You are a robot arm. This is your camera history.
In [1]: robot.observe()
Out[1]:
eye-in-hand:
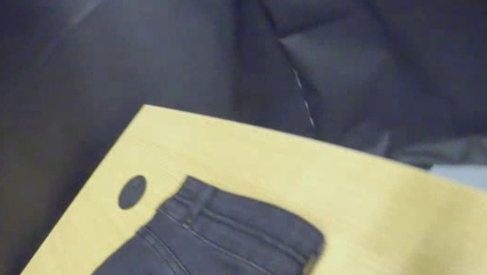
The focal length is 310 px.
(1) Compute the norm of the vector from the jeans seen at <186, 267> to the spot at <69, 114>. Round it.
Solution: 35 centimeters
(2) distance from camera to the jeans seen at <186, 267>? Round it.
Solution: 22 centimeters
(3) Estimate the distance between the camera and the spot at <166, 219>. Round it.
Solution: 26 centimeters
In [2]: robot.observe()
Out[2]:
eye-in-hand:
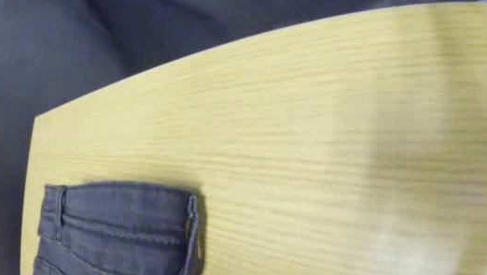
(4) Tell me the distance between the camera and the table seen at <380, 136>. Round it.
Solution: 9 centimeters
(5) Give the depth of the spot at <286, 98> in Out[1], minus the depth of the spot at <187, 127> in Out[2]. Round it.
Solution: 67 centimeters
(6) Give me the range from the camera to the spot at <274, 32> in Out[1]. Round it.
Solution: 74 centimeters
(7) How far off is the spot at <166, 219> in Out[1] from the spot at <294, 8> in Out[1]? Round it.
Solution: 65 centimeters
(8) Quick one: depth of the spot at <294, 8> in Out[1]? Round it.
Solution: 69 centimeters
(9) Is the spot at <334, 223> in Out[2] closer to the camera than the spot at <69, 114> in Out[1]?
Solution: yes
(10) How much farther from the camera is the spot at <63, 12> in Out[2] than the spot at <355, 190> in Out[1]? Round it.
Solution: 20 centimeters
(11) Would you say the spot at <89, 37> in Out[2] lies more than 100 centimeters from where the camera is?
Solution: no
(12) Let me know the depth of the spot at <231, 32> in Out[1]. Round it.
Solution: 61 centimeters
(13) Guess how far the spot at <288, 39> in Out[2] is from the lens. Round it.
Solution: 12 centimeters
